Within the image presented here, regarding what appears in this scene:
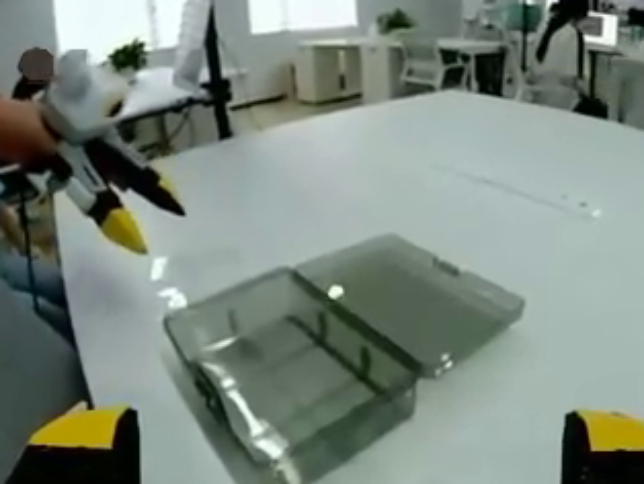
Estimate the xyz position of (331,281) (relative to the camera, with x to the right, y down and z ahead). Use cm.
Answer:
(0.8, 3.4, 37.3)

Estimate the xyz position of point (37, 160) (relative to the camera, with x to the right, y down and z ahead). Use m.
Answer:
(-0.280, -0.075, 0.356)

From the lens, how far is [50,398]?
27.8 cm

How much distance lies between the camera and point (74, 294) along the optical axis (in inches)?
17.11

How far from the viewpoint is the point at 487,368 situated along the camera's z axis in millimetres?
297

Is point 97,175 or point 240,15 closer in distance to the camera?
point 97,175

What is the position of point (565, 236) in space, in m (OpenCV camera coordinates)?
(0.281, -0.004, 0.448)

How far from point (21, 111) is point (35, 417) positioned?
0.276 meters

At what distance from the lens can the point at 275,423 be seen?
0.273m

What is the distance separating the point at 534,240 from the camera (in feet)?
1.464

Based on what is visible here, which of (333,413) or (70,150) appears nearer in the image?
(333,413)

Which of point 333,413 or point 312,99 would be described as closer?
point 333,413

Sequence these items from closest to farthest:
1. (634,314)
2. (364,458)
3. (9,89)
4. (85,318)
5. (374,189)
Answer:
1. (364,458)
2. (634,314)
3. (85,318)
4. (374,189)
5. (9,89)

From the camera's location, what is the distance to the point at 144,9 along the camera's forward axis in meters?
4.234

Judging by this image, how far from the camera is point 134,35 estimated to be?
14.098 ft

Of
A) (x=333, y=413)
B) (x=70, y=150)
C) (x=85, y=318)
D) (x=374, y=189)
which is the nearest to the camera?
(x=333, y=413)

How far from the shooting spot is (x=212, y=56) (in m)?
1.045

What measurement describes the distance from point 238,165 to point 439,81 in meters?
3.176

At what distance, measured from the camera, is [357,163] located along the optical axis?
0.723 meters

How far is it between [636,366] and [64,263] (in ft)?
2.078

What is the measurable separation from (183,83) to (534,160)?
86.2 centimetres

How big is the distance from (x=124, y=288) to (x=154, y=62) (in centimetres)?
491.6

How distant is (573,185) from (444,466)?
1.668ft
